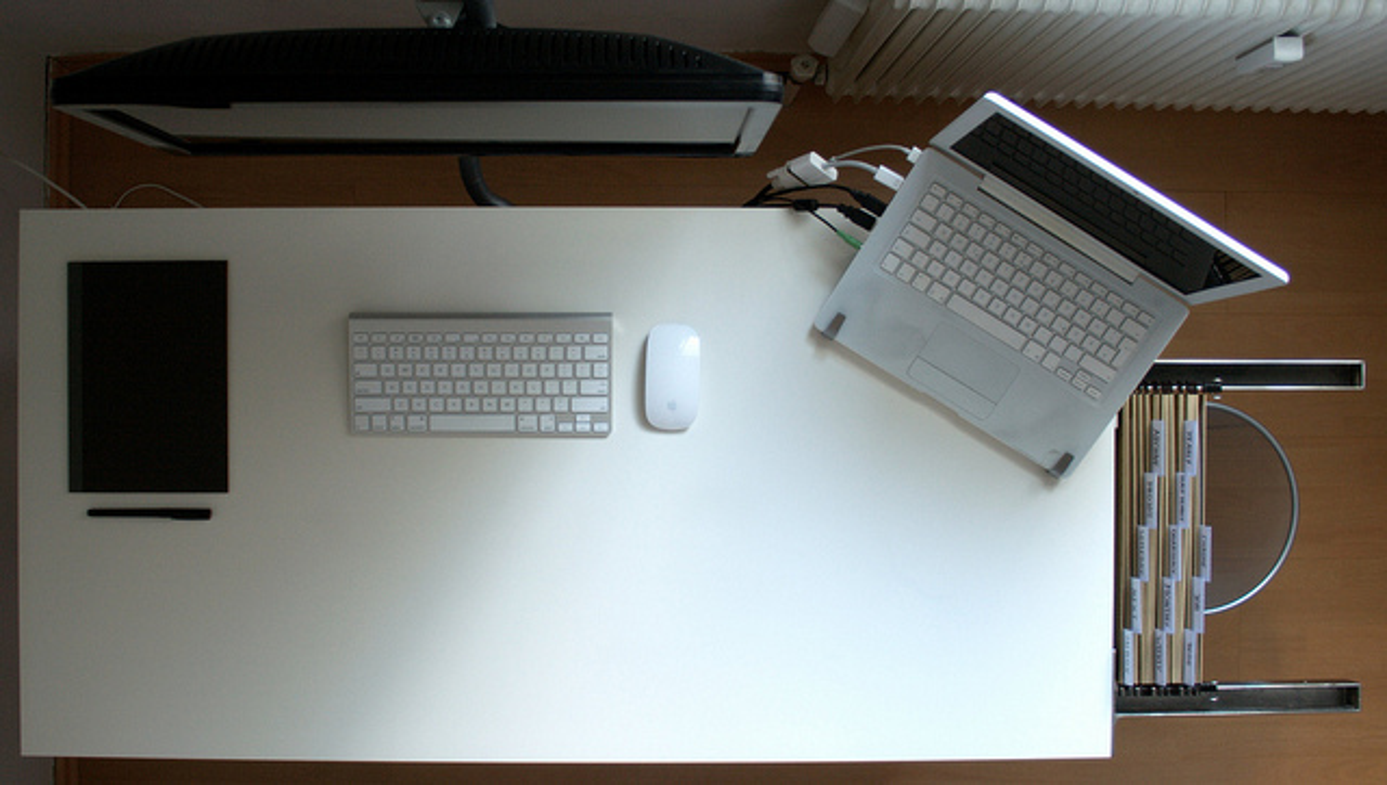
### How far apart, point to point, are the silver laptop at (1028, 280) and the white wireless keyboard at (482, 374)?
~0.558 m

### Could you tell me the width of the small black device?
Probably around 0.160 m.

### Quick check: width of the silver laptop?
It measures about 0.357 m.

